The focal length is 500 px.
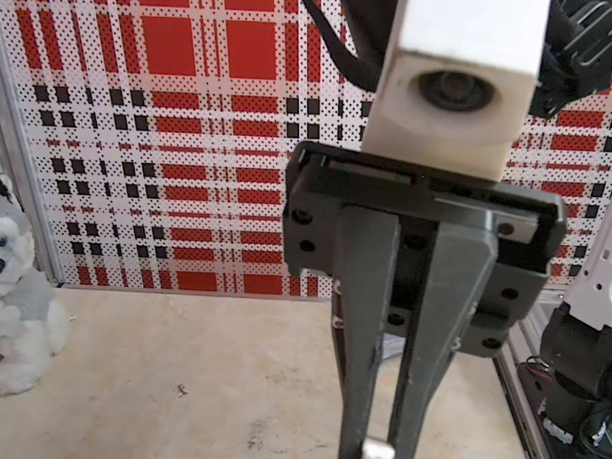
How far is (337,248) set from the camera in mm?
165

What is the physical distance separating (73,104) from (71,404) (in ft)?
1.366

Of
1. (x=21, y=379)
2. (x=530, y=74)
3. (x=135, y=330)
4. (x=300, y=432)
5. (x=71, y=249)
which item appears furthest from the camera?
(x=71, y=249)

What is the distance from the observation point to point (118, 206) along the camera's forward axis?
2.762 ft

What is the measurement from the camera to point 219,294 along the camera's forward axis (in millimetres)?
889

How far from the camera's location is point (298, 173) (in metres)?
0.183

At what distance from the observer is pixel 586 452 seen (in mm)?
489

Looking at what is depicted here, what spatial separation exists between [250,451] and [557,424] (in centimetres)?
33.5

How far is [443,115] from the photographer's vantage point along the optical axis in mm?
122

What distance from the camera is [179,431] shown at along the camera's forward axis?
1.813 ft

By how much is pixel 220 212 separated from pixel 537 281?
687 millimetres

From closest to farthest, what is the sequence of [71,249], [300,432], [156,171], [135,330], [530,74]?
[530,74], [300,432], [135,330], [156,171], [71,249]

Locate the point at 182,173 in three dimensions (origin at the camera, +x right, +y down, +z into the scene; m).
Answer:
(-0.189, -0.079, 0.807)

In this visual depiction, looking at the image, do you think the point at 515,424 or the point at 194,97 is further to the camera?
the point at 194,97

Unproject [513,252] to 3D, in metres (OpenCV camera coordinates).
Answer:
(0.079, 0.008, 0.181)

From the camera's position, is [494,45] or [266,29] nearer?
[494,45]

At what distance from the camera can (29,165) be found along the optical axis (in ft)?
2.696

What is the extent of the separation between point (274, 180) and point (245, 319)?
0.209 m

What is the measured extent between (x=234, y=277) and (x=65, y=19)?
42.6 centimetres

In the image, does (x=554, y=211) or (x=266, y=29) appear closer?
(x=554, y=211)

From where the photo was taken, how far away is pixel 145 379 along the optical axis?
2.054 ft

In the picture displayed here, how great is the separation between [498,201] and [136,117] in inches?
27.40

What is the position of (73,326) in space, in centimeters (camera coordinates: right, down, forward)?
(-32.2, 12.9, 71.7)
